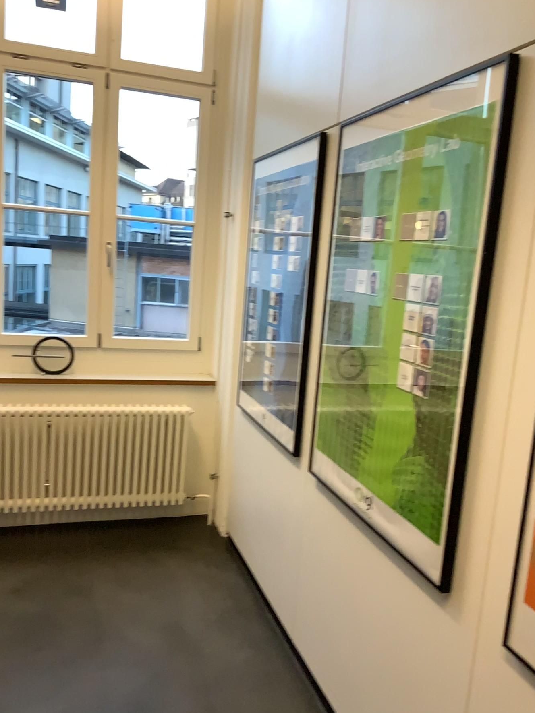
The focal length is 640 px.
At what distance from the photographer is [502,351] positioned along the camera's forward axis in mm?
1477

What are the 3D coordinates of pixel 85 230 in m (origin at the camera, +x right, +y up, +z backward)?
(-1.06, 0.74, -3.77)

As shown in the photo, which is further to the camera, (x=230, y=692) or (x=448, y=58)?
(x=230, y=692)

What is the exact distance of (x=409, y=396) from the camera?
182 cm

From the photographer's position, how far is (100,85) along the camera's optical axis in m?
3.64

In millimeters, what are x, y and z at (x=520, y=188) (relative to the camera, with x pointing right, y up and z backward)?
(564, 375, -1432)

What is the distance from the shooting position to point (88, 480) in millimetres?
3738

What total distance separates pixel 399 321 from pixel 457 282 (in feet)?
0.97

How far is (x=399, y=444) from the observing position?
186 cm

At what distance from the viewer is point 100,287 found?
151 inches

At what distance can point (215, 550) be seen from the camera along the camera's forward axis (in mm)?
3581

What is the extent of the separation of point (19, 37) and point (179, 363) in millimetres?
2018

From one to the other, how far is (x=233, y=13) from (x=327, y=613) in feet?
10.8

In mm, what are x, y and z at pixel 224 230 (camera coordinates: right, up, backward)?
(-250, 737, -3765)

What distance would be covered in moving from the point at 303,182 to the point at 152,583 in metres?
2.03

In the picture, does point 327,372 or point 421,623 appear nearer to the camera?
point 421,623

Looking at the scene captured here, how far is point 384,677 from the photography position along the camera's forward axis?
1.97 m

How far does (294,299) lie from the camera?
9.08 feet

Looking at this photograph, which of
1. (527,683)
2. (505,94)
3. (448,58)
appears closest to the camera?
(527,683)

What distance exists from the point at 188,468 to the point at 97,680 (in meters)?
1.59

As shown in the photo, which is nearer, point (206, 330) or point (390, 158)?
point (390, 158)

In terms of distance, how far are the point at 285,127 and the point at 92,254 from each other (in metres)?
1.45

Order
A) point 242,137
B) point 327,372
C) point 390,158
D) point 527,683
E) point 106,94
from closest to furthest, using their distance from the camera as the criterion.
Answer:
point 527,683
point 390,158
point 327,372
point 242,137
point 106,94
